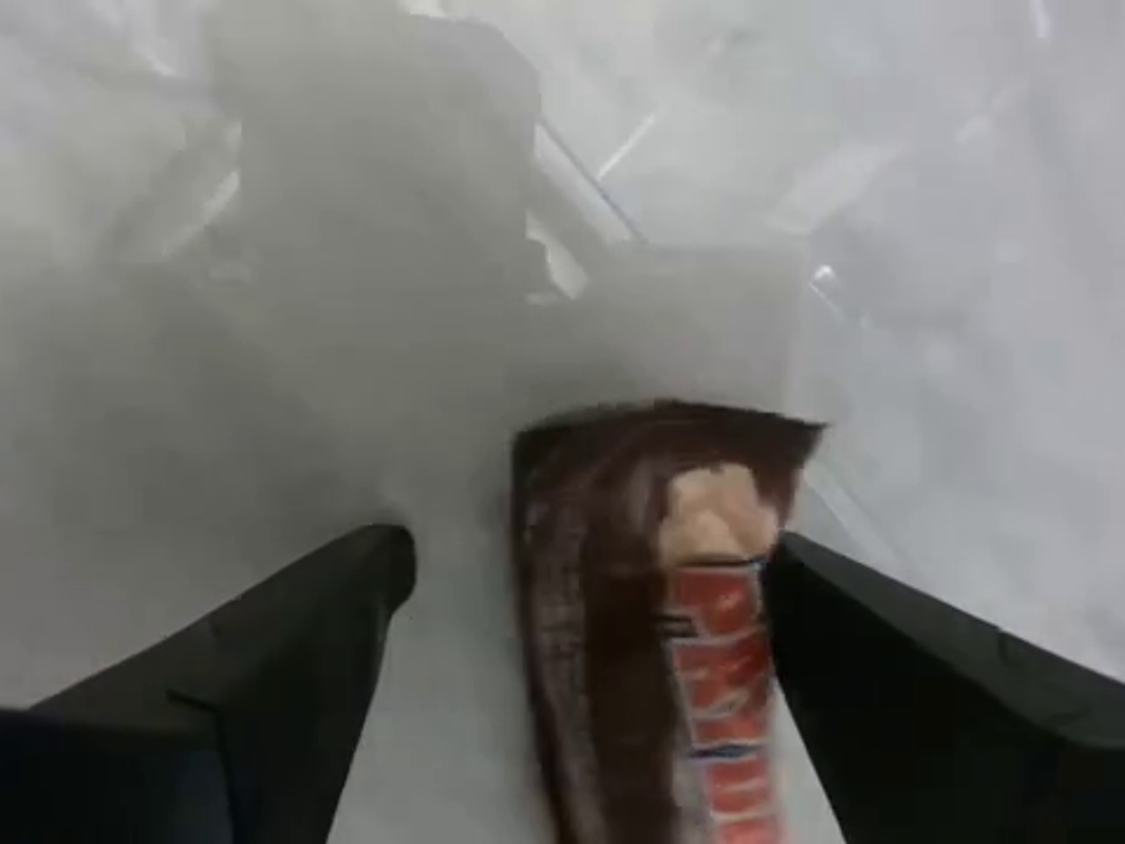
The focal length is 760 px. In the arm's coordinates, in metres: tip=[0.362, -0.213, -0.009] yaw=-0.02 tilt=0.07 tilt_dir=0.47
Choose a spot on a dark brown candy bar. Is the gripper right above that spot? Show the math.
Dark brown candy bar: pixel (657, 657)
Going straight down, the gripper lands at: (579, 554)
Offset right in the picture ~ 0.008 m
Offset up in the picture ~ -0.005 m
Picture right, in the arm's axes = (cos(yaw), sin(yaw)) = (cos(-0.02), sin(-0.02)) = (1.000, -0.020)
Picture up, in the arm's axes = (-sin(yaw), cos(yaw)) = (0.020, 1.000)
Move = offset right * picture right + offset up * picture up = 0.008 * (1.000, -0.020) + (-0.005) * (0.020, 1.000) = (0.008, -0.005) m
New position = tip + move = (0.362, -0.213) + (0.008, -0.005) = (0.370, -0.218) m
Distance to move = sqrt(0.008**2 + (-0.005)**2) = 0.009 m
Lined up (within 0.02 m)? 0.009 < 0.02, so yes
